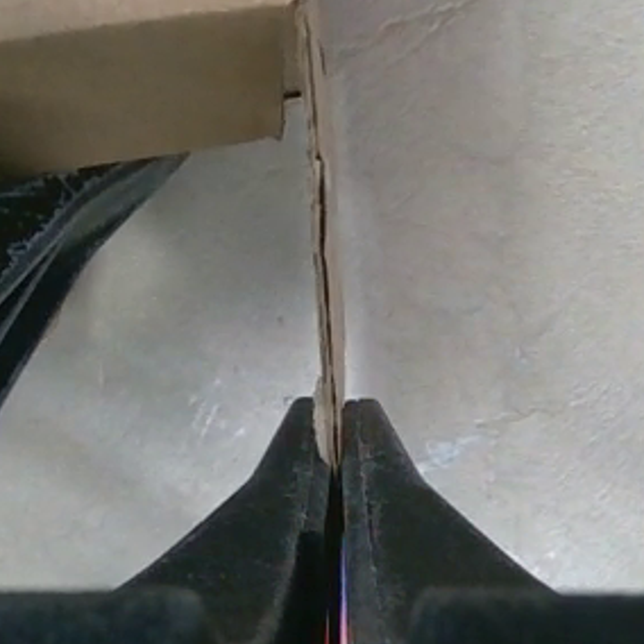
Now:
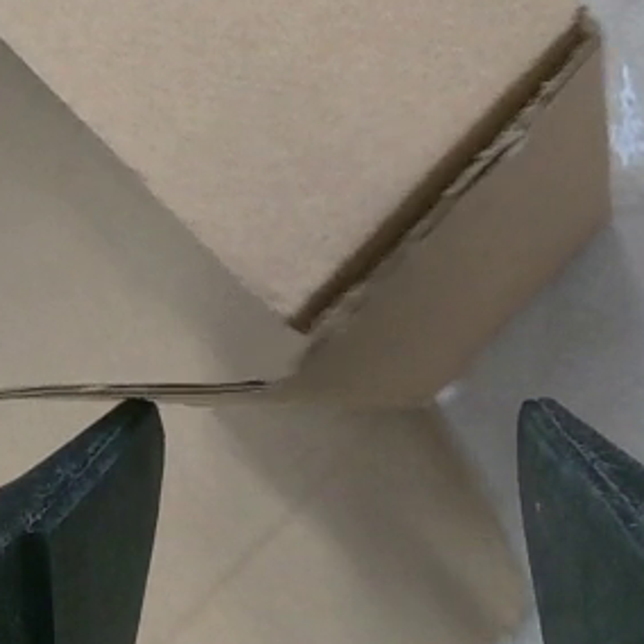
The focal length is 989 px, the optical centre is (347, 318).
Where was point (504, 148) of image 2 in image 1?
moved
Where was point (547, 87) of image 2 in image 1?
moved
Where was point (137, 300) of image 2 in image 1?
hidden
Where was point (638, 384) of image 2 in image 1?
[617, 109]
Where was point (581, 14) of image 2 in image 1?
moved
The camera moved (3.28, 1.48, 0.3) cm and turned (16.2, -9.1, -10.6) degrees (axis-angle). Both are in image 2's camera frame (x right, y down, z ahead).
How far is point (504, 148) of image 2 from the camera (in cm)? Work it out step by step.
Same point in image 1: it moved, so can't triangulate
Depth by eye ≈ 11.5 cm
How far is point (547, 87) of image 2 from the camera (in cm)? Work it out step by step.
Same point in image 1: it moved, so can't triangulate
Depth by eye ≈ 11.2 cm
